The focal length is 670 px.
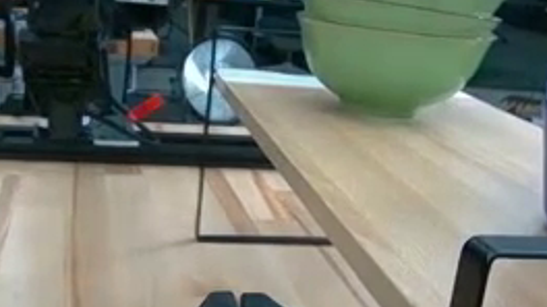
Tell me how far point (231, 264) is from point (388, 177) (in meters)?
0.254

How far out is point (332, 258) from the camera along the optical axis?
0.579m

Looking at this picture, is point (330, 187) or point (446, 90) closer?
point (330, 187)

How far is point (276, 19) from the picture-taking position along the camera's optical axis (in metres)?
3.452

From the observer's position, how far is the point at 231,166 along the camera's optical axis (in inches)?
30.63

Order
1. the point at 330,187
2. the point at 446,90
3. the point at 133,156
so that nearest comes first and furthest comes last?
1. the point at 330,187
2. the point at 446,90
3. the point at 133,156

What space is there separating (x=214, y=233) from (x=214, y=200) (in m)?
0.077

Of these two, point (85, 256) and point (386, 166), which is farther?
point (85, 256)

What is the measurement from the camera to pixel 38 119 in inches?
30.93

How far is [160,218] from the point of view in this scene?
610 millimetres

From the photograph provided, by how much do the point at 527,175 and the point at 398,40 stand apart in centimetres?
10.8

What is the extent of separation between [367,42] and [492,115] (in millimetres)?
134

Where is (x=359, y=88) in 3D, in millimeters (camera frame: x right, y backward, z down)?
(52, -441, -40)

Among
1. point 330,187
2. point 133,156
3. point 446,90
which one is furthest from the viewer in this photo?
point 133,156

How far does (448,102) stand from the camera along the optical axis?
0.524 meters

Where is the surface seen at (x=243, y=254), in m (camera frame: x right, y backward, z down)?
(-0.026, -0.563, 0.085)

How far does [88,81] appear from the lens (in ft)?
2.321

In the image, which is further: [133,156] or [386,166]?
[133,156]

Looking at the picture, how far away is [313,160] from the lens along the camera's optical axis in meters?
0.328

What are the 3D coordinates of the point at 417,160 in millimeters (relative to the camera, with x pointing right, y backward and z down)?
(71, -353, 5)

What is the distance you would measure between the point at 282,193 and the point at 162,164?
0.469 ft

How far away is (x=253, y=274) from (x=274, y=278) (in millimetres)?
17

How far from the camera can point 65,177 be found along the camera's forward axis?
677 millimetres
